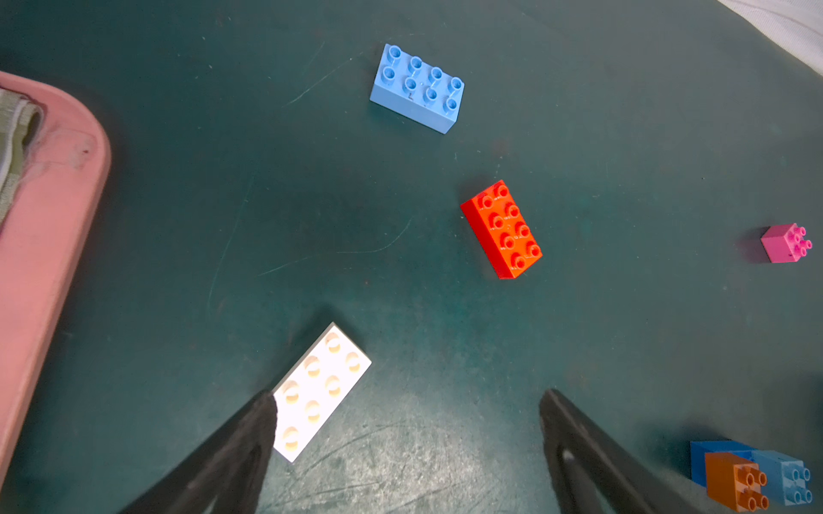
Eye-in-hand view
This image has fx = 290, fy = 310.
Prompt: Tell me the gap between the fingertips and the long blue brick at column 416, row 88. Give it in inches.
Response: approx. 7.4 in

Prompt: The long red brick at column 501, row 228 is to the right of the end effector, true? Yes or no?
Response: yes

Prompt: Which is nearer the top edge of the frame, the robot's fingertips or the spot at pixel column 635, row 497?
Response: the robot's fingertips

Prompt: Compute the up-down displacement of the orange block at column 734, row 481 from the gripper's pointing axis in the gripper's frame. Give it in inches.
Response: 6.3 in down

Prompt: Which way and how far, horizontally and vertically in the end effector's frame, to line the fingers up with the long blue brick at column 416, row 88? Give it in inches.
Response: 0.2 in right and 3.6 in up

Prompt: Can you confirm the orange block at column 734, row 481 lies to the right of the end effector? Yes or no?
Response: yes

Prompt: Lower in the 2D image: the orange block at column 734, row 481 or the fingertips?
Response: the orange block at column 734, row 481

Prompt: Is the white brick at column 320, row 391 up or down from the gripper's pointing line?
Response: down

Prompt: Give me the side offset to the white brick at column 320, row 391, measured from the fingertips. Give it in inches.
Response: 1.9 in left

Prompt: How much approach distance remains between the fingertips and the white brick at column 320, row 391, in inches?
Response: approx. 1.9 in

